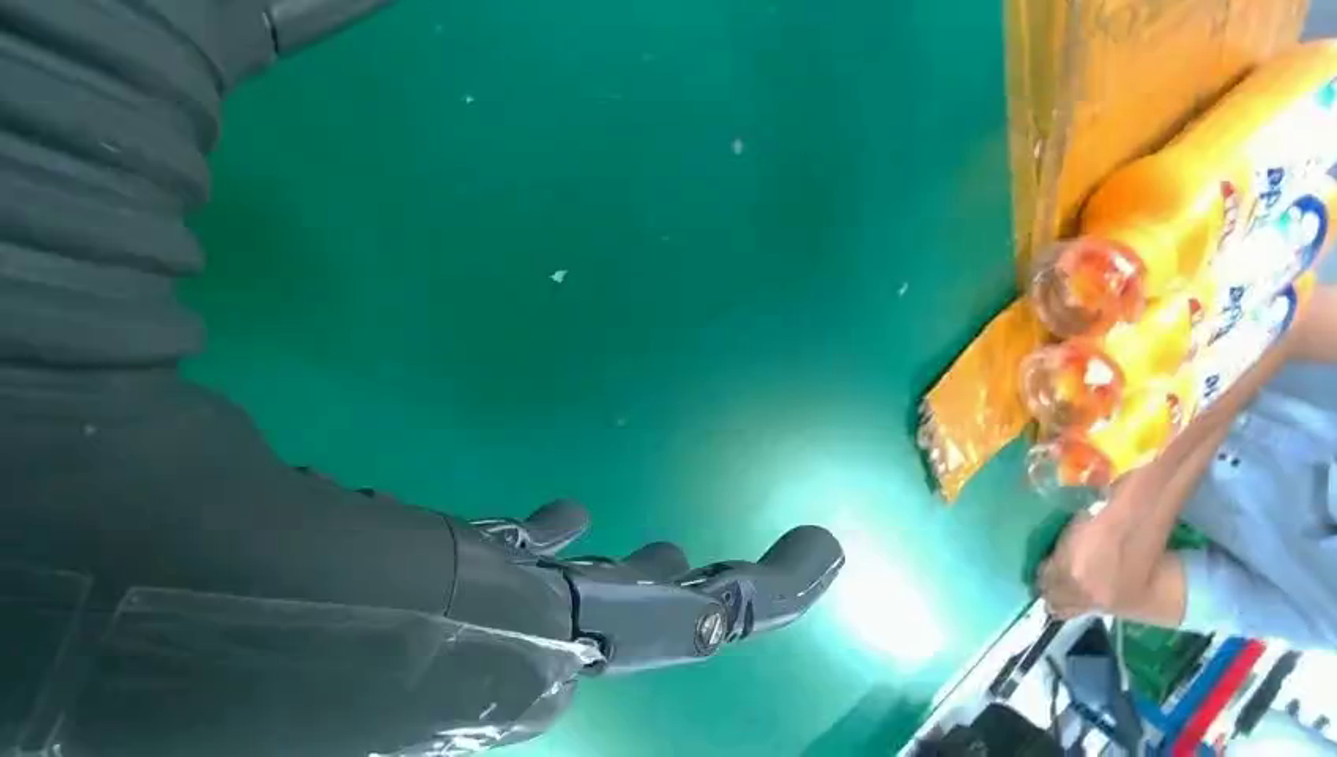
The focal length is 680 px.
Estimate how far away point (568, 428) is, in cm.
27.4
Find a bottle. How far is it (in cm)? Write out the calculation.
Pixel: (1191, 196)
Edges: (1165, 149), (1232, 241)
Size in the image = √((1232 − 1165)² + (241 − 149)²) = 114 px
Physical size ≈ 6.7 cm
Distance from the camera = focal length × physical size ÷ size in the image = 680 × 6.7 ÷ 114 = 40.0 cm
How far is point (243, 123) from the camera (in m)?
0.171
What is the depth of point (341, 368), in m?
0.212
